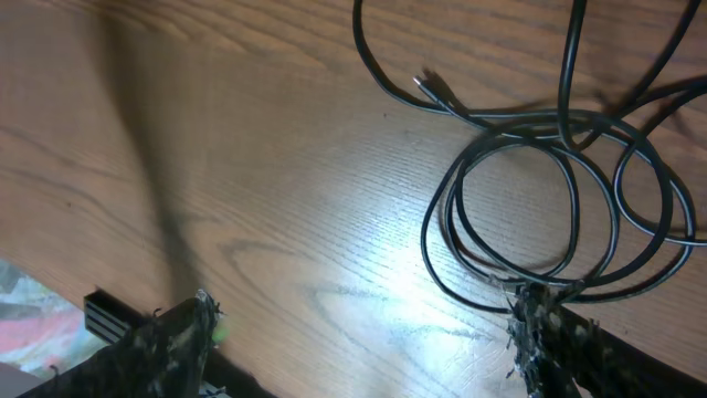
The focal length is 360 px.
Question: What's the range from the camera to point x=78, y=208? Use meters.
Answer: Somewhere near 0.509 m.

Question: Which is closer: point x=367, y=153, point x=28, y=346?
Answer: Point x=367, y=153 is closer.

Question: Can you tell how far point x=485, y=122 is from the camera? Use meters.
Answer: It's roughly 0.265 m from the lens.

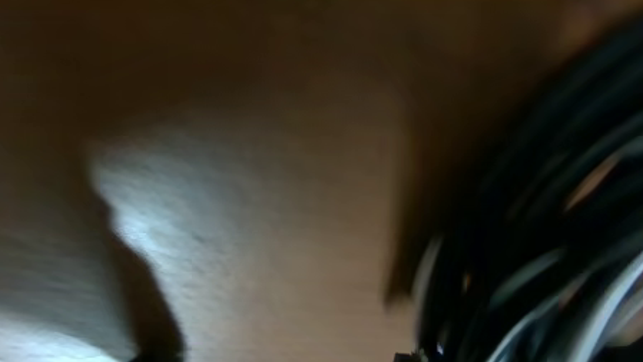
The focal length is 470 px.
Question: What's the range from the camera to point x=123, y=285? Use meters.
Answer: Somewhere near 0.077 m.

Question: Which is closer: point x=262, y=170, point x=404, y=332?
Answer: Point x=262, y=170 is closer.

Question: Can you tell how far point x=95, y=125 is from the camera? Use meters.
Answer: It's roughly 0.061 m from the lens.

